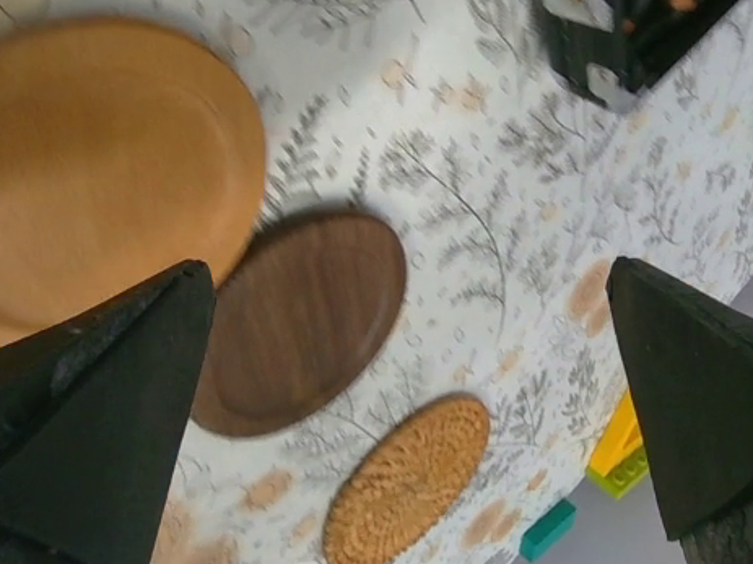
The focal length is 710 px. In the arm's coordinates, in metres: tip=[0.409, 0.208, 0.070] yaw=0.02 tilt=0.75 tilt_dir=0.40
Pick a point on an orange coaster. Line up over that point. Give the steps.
Orange coaster: at (69, 174)
Going straight down, the gripper lands at: (255, 153)
Gap right in the image ~ -0.046 m
Gap up in the image ~ 0.013 m, ignoring height (the point only appears below the landing spot because of the viewpoint)
Image right, in the arm's axes = (cos(yaw), sin(yaw)) = (cos(0.02), sin(0.02)) = (1.000, 0.020)
Image up, in the arm's axes = (-sin(yaw), cos(yaw)) = (-0.020, 1.000)
Move = gap right * image right + gap up * image up = -0.046 * (1.000, 0.020) + 0.013 * (-0.020, 1.000) = (-0.046, 0.012) m
Target = tip + move = (0.409, 0.208) + (-0.046, 0.012) = (0.363, 0.220) m
Distance to move = sqrt((-0.046)**2 + 0.012**2) = 0.048 m
Lined up before moving (within 0.02 m)? 0.048 >= 0.02, so no
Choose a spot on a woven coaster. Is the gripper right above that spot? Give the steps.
Woven coaster: at (413, 475)
Going straight down, the gripper lands at: (255, 153)
Gap right in the image ~ 0.056 m
Gap up in the image ~ -0.215 m
Image right, in the arm's axes = (cos(yaw), sin(yaw)) = (cos(0.02), sin(0.02)) = (1.000, 0.020)
Image up, in the arm's axes = (-sin(yaw), cos(yaw)) = (-0.020, 1.000)
Move = gap right * image right + gap up * image up = 0.056 * (1.000, 0.020) + (-0.215) * (-0.020, 1.000) = (0.060, -0.214) m
Target = tip + move = (0.409, 0.208) + (0.060, -0.214) = (0.469, -0.006) m
Distance to move = sqrt(0.060**2 + (-0.214)**2) = 0.222 m
Lined up (within 0.02 m)? 0.222 >= 0.02, so no
